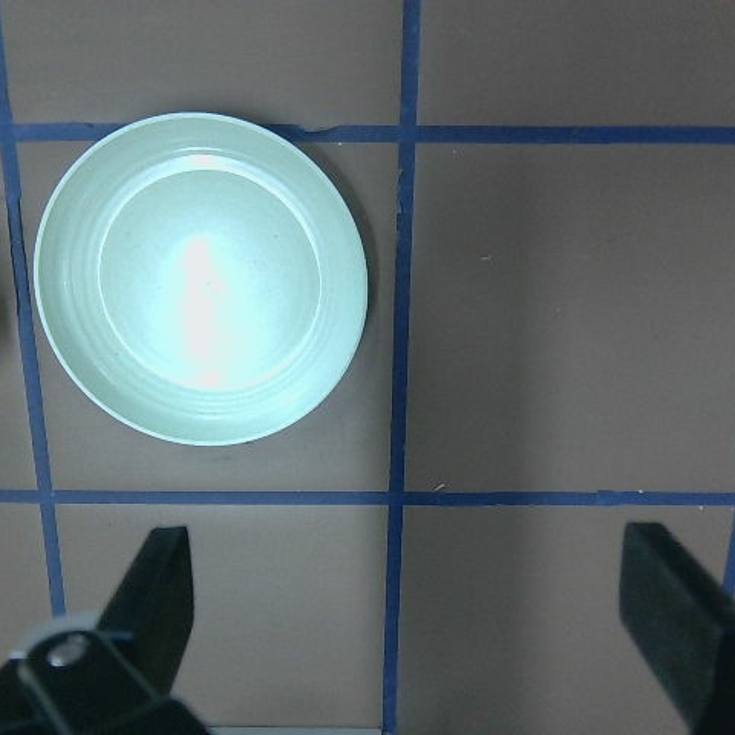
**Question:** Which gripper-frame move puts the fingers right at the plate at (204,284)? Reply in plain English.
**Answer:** 111 mm to the left, 29 mm up and 294 mm forward to reach the plate.

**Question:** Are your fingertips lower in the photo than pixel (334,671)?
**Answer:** No.

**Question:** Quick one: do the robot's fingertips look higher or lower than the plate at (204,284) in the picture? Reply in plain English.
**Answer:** The robot's fingertips are lower in the picture.

